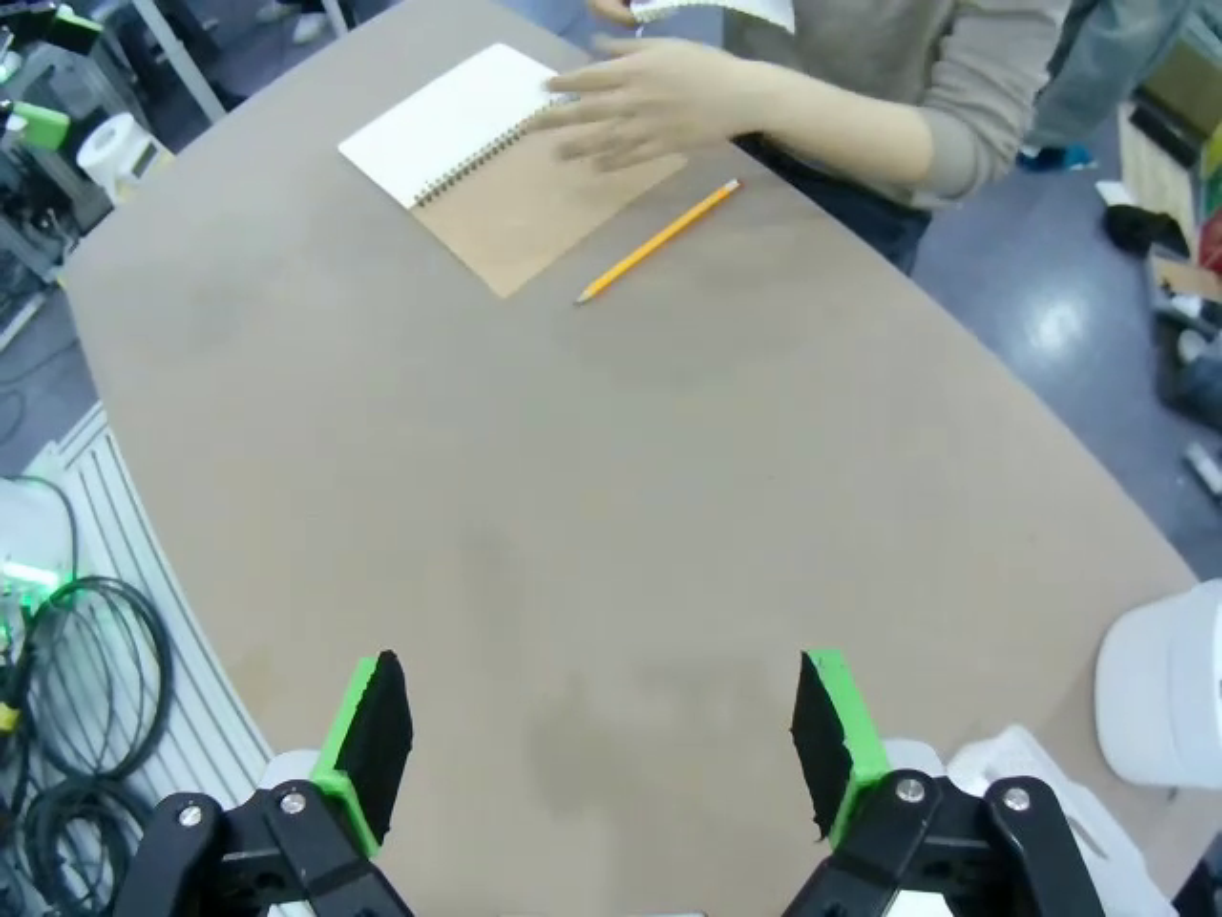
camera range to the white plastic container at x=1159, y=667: 12 inches
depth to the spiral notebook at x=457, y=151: 23 inches
